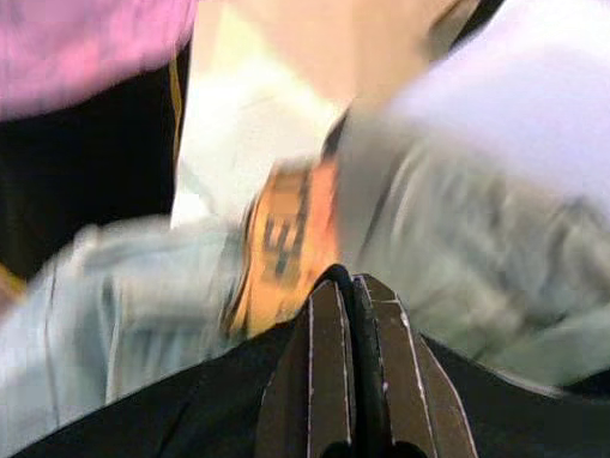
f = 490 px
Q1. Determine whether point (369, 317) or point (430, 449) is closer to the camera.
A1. point (430, 449)

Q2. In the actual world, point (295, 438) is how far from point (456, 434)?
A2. about 22 mm

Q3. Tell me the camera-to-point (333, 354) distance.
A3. about 78 mm

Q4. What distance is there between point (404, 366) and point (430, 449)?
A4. about 14 mm

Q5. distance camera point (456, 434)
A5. about 67 mm

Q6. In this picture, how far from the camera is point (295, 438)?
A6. about 67 mm

